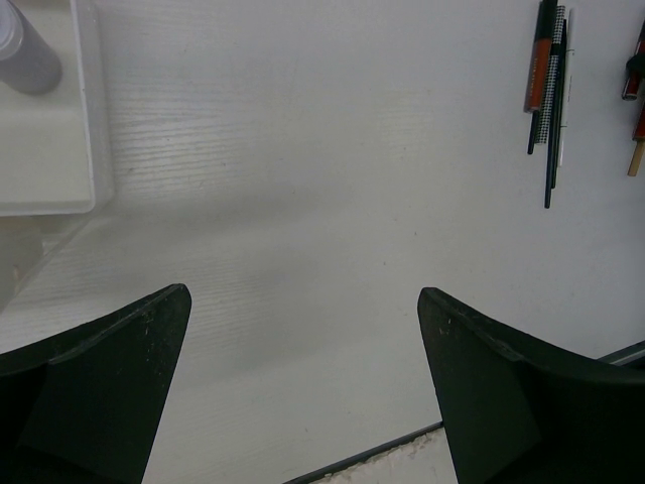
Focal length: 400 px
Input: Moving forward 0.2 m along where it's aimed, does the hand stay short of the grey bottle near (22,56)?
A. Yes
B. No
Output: B. No
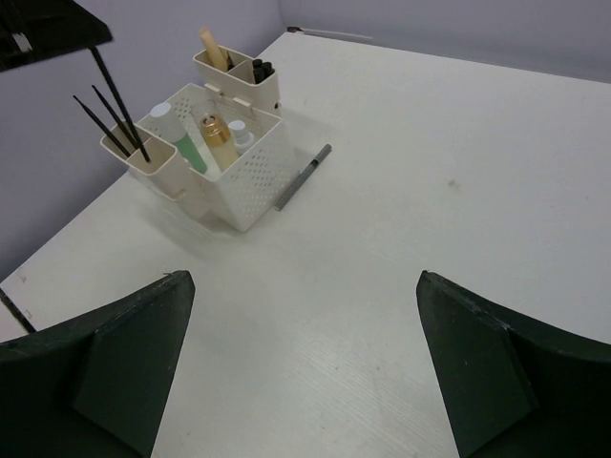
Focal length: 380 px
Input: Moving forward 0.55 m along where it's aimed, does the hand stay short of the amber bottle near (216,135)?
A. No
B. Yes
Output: A. No
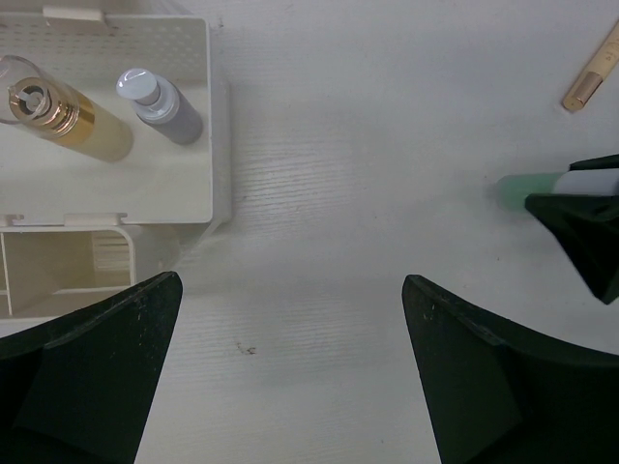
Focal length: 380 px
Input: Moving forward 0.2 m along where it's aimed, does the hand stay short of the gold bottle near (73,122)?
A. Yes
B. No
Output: B. No
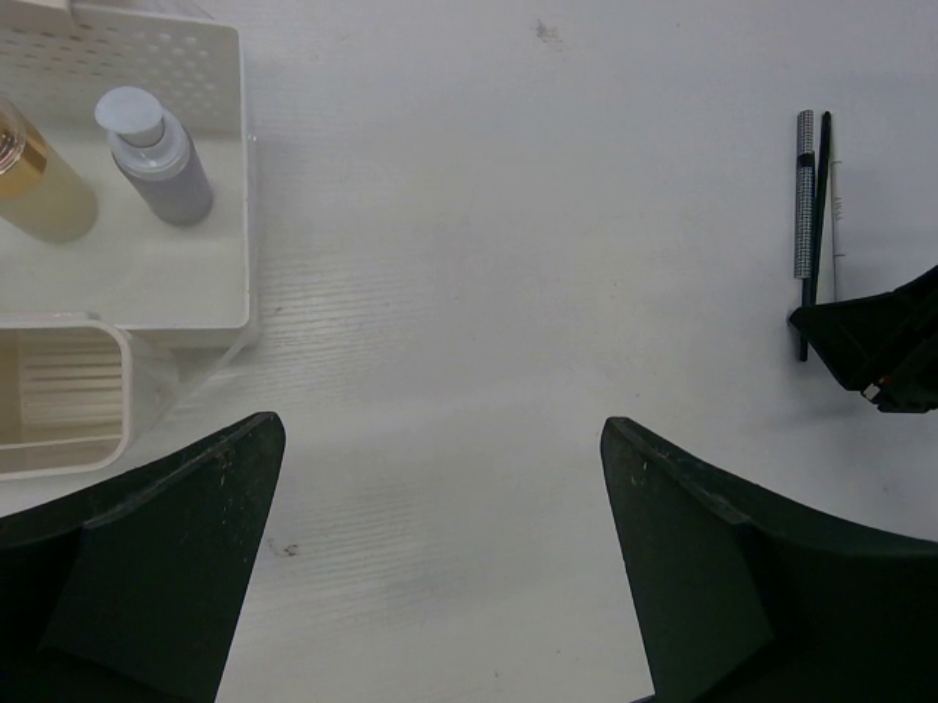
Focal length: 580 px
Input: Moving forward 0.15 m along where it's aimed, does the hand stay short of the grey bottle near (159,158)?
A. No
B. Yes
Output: A. No
